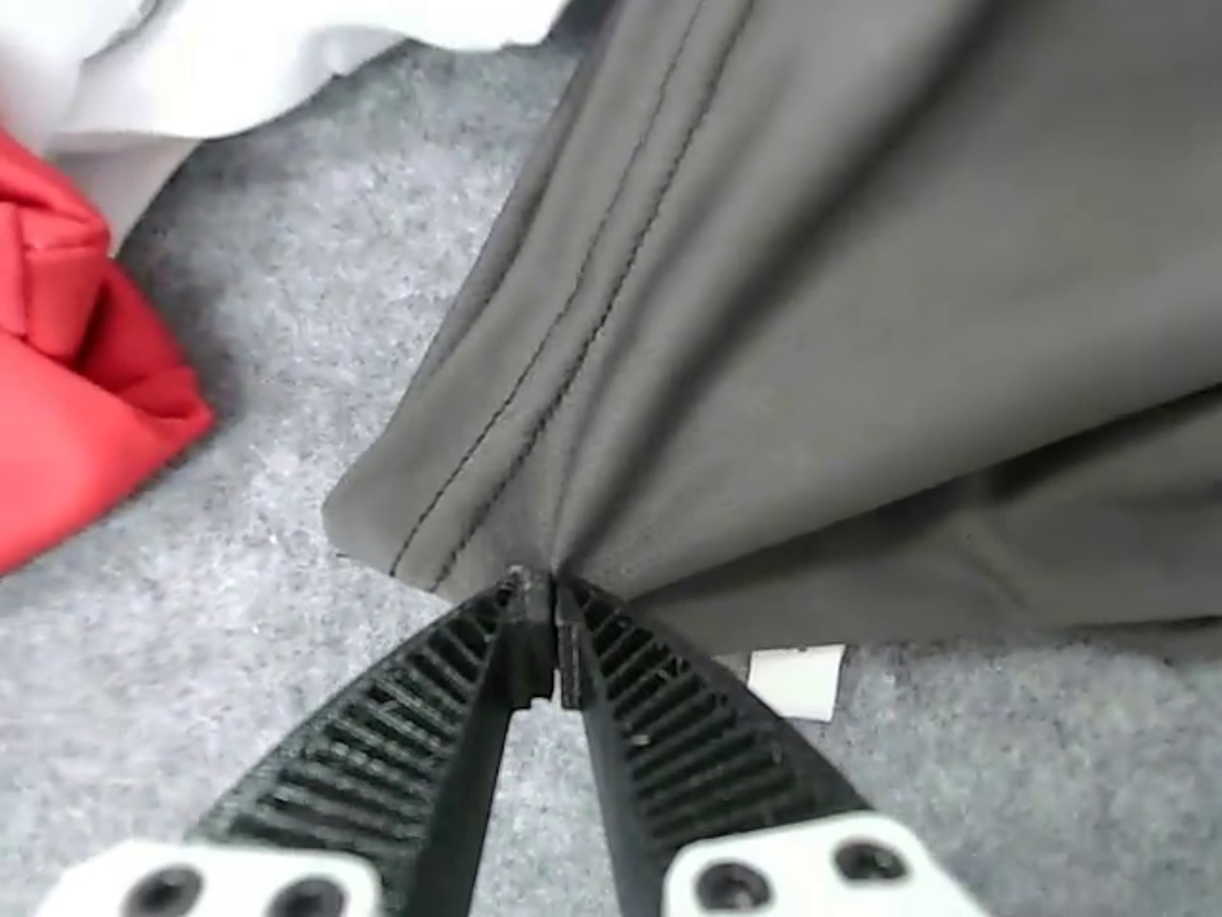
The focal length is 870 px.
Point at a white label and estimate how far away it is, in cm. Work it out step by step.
Pixel: (793, 679)
Edge pixels: (749, 673), (836, 684)
Size in the image = √((836 - 749)² + (684 - 673)²) = 88 px
Actual size ≈ 1.6 cm
Distance = focal length × actual size / size in the image = 870 × 1.6 / 88 = 15.8 cm
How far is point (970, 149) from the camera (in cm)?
13.2
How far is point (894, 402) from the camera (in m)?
0.129
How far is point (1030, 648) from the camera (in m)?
0.144
